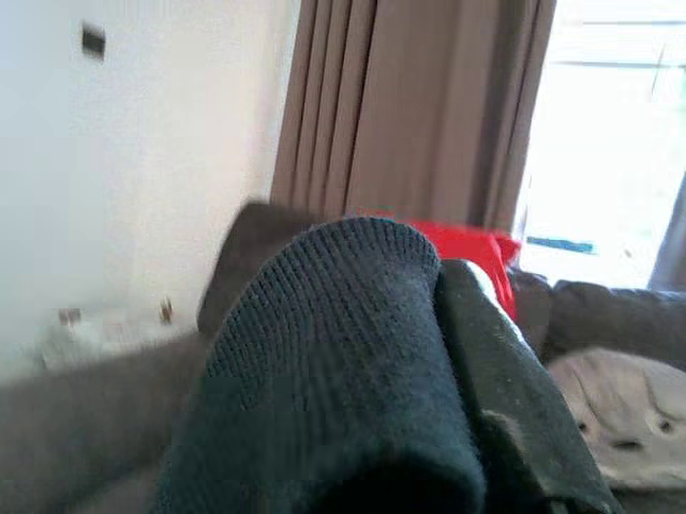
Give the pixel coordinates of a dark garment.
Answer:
[354,365]

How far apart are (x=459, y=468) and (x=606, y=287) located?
3.423 ft

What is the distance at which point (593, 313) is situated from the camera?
3.049ft

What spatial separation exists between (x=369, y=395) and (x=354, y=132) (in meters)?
1.501

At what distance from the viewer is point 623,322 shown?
0.906 meters

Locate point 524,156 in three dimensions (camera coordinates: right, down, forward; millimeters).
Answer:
(523, -282, 1267)

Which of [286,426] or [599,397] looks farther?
[599,397]

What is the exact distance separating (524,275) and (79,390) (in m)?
0.951

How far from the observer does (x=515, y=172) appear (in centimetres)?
127.1

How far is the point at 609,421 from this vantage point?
29.11 inches

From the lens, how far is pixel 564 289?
0.963 meters

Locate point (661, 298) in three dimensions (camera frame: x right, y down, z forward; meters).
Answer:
(0.668, 0.093, 0.919)

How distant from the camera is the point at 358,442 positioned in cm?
6.4

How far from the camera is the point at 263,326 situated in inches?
2.94

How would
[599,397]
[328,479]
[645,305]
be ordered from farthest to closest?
[645,305], [599,397], [328,479]

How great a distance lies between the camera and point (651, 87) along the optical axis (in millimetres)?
1204

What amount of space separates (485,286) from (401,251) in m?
0.017

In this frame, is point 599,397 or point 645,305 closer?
point 599,397
